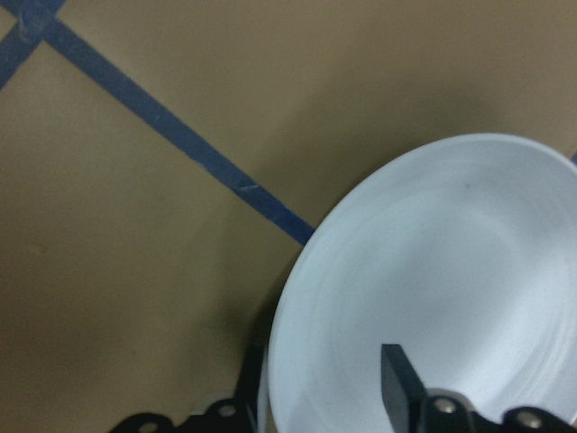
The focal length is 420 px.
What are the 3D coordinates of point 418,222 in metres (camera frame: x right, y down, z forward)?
(0.065, 0.002, 0.213)

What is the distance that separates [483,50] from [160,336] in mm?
207

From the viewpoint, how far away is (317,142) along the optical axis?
19.4 cm

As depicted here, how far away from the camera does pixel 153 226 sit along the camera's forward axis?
0.182 m

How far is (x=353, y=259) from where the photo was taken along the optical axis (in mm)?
206

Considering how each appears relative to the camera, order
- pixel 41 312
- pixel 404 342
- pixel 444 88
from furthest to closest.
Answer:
pixel 404 342
pixel 444 88
pixel 41 312

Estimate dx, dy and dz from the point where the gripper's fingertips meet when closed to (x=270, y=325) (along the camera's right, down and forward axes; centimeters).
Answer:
(-2.3, -0.5, 4.5)

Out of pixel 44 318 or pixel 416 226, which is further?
pixel 416 226

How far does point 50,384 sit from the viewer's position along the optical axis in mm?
183

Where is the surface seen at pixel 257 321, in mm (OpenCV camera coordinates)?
(-16, 50, 203)

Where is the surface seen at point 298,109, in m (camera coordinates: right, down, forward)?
(0.004, -0.049, 0.188)

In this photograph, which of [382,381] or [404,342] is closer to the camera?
[382,381]

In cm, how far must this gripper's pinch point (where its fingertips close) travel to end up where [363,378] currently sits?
7.2

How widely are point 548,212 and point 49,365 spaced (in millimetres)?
257

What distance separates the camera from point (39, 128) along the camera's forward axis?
163mm

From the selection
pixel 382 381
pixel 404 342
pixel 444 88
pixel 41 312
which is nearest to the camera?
pixel 382 381

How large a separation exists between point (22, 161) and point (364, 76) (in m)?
0.149

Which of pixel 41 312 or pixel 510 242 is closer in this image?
pixel 41 312

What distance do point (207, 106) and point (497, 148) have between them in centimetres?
13.5

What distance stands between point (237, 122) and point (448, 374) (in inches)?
7.05

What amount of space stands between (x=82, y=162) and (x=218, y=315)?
0.293 feet

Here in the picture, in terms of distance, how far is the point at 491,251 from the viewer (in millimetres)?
230

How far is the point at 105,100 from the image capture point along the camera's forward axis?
0.549 feet

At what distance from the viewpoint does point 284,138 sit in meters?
0.189

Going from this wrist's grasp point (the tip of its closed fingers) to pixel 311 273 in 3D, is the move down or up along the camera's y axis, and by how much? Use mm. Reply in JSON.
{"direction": "up", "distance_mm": 31}

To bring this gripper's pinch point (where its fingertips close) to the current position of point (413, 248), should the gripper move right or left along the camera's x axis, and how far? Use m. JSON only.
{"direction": "right", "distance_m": 0.051}

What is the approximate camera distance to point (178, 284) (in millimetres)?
190
